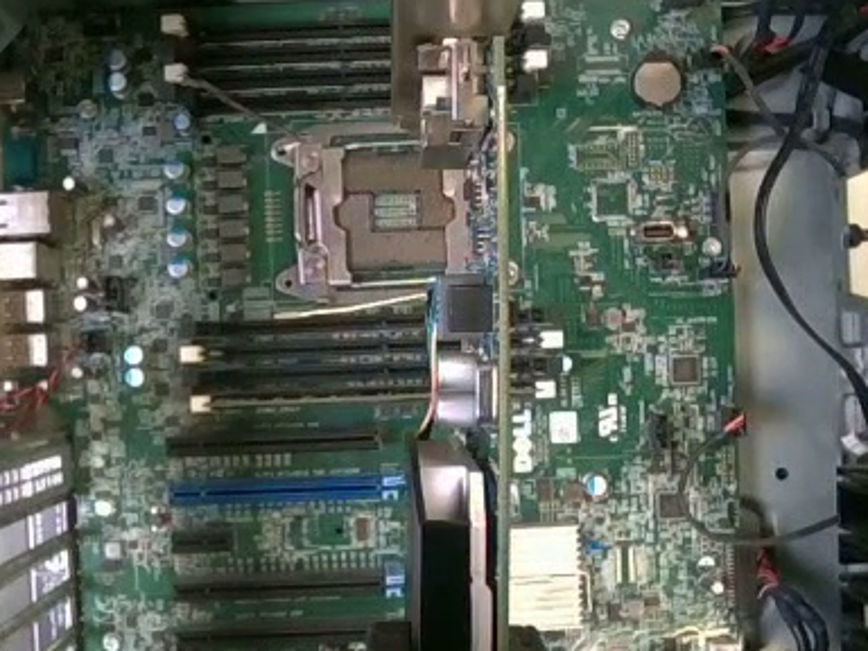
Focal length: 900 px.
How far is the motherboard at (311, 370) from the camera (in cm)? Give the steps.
True span ≈ 29.0 cm
Edges: (42, 381), (731, 354)
Apparent span = √((731 − 42)² + (381 − 354)²) = 690 px
Depth = focal length × true span / apparent span = 900 × 29.0 / 690 = 37.8 cm
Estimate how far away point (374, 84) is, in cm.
37.5
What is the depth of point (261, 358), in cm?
37.5
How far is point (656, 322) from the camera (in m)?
0.380
